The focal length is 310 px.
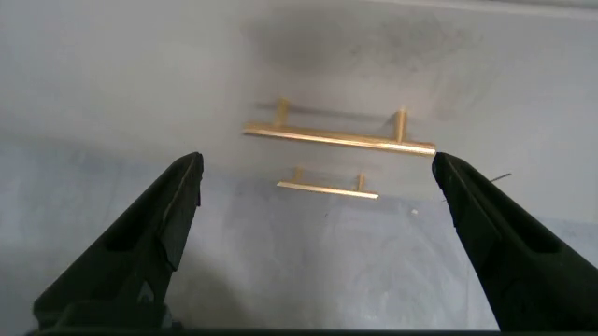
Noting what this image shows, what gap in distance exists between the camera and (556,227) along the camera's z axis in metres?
0.57

